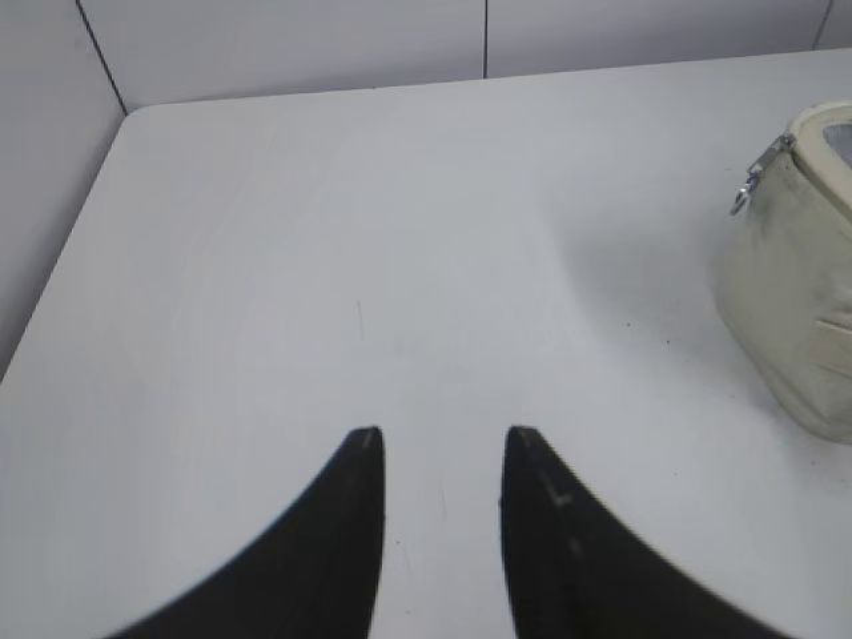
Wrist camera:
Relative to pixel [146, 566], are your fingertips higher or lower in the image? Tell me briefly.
In the image, the fingertips appear higher than pixel [146, 566].
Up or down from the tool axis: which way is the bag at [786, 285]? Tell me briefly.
Move the gripper down.
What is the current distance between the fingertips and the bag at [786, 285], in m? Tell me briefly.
Straight-line range from the fingertips to the bag: 0.325 m.
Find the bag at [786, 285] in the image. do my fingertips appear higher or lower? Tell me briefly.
In the image, the fingertips appear lower than the bag at [786, 285].
